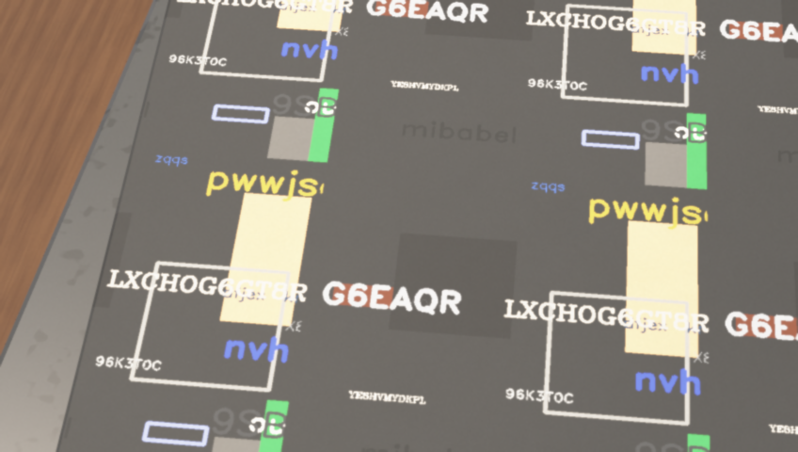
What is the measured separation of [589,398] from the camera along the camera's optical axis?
33.1cm

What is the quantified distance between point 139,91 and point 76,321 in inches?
2.95

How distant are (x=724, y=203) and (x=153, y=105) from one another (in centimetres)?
12.5

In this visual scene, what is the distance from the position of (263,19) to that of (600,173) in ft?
0.285

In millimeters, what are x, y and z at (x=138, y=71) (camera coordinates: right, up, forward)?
(-71, 42, 467)

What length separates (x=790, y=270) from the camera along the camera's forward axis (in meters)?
0.349

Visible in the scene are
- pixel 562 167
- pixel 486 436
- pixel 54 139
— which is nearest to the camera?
pixel 486 436

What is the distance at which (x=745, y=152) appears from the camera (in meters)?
0.367

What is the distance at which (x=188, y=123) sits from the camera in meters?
0.374

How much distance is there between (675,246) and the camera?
353 mm

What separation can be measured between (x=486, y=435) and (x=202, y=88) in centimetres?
10.7

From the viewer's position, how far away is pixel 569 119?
14.70 inches

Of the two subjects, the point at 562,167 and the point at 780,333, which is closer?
the point at 780,333

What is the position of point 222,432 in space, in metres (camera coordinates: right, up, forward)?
(-0.034, -0.039, 0.327)

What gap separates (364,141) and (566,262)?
5.3 centimetres

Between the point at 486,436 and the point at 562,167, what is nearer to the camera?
the point at 486,436

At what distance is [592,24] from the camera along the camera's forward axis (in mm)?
390

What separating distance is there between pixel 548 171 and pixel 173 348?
0.088m

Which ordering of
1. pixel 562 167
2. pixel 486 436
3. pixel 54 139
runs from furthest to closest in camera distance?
pixel 54 139, pixel 562 167, pixel 486 436

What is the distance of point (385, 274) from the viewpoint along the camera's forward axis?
349 millimetres

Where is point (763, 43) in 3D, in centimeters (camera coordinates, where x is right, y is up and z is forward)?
(8.2, 4.1, 38.6)

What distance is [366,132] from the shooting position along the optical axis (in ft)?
1.220
